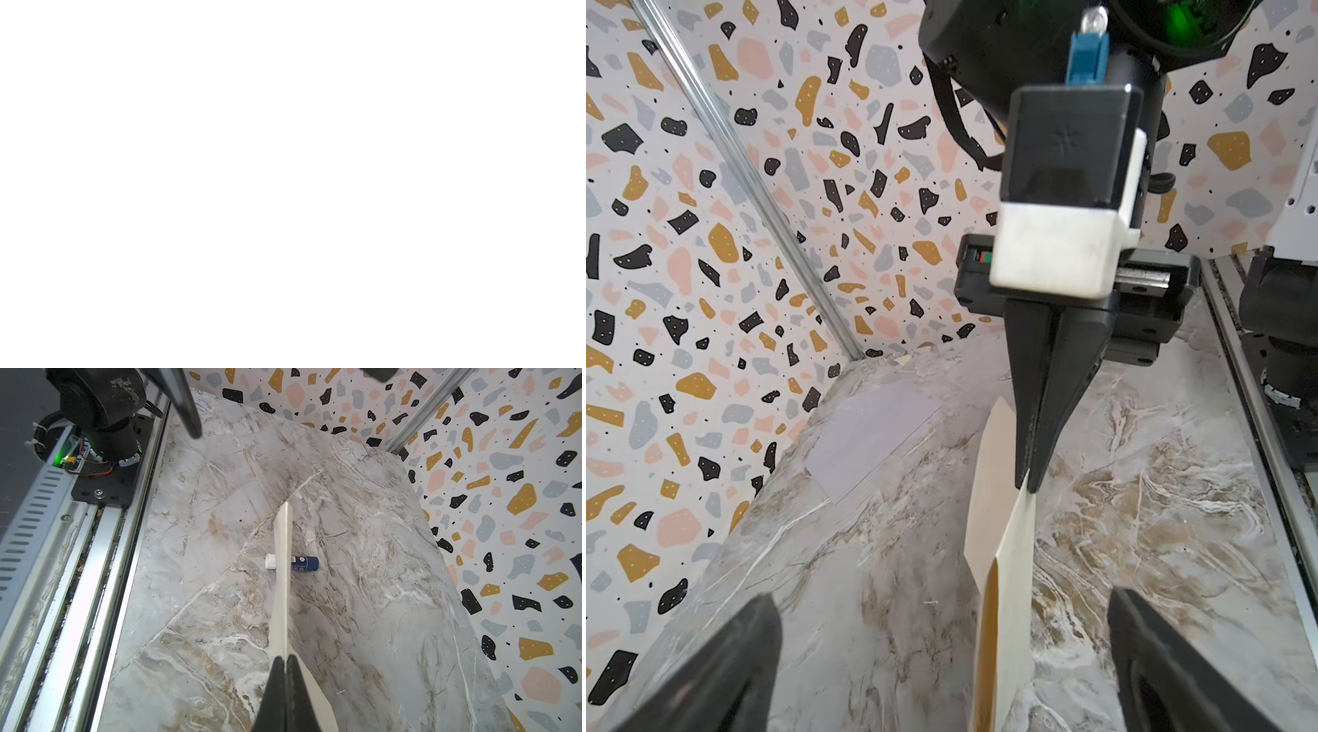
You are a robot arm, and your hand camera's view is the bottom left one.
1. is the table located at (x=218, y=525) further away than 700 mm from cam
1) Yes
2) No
2
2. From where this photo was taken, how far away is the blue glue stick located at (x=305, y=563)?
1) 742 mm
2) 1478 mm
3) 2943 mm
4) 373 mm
4
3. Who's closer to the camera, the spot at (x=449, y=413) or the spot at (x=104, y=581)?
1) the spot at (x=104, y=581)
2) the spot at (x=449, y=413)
1
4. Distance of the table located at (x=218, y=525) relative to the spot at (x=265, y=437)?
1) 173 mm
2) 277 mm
2
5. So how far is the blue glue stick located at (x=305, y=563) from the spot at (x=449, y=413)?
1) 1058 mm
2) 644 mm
2
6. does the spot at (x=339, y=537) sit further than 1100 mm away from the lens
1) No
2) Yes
1
